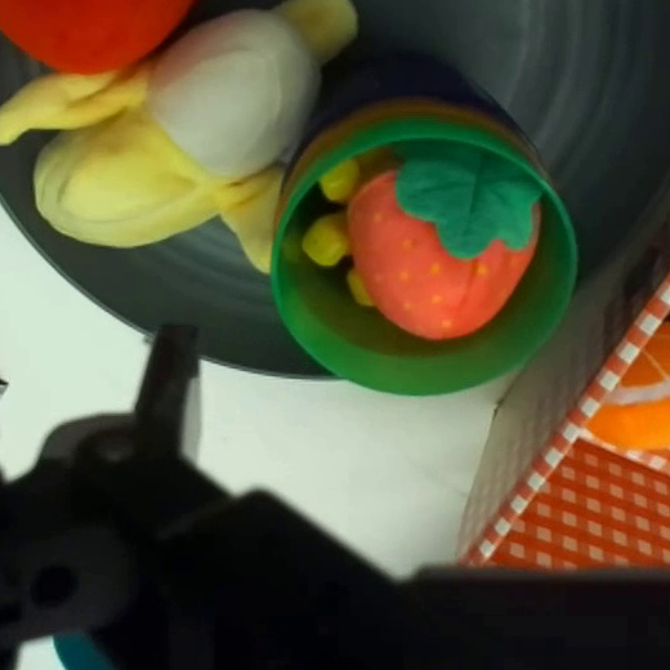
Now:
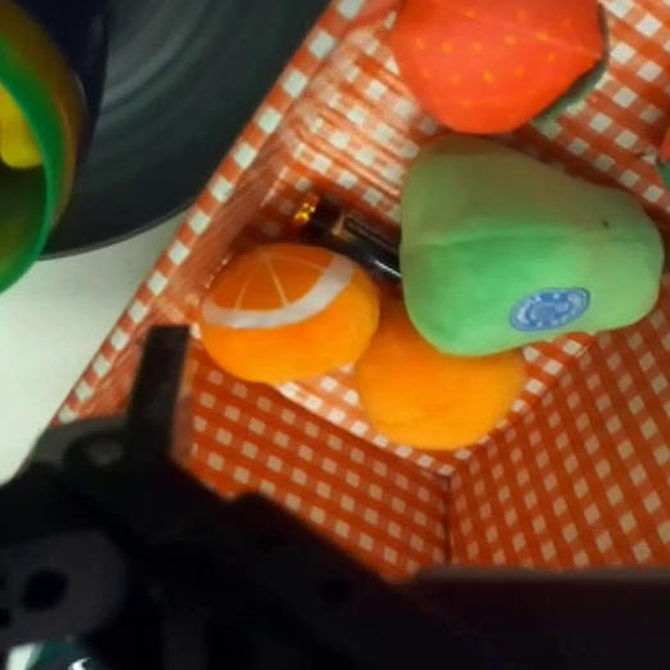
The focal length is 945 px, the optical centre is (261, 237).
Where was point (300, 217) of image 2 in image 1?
hidden
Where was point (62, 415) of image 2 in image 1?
[515, 504]
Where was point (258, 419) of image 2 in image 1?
[615, 483]
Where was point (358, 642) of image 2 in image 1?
on the gripper
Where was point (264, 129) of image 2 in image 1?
out of view
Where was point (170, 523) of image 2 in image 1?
on the gripper
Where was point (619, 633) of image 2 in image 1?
on the gripper
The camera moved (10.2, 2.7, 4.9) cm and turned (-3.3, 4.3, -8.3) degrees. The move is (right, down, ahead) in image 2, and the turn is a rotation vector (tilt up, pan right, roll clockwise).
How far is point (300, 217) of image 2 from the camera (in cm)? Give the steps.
Match in image 1: hidden, so can't triangulate
Estimated depth ≈ 31.6 cm
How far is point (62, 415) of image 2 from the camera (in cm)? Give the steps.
Match in image 1: (515, 504)
Lens distortion: small
With the camera's turn undone = (515, 504) rotated by (3.3, -4.3, 8.3) degrees = (402, 470)
Shift in x = 402 − 62 = 340 px
Pixels from centre = 402 − 261 = 141 px
Depth = (focal length × move right − pixels from centre × move ahead) / shift = (945 × 10.2 − 141 × 4.9) / 340 = (9639 − 690.9) / 340 = 8948.1 / 340 = 26.3 cm
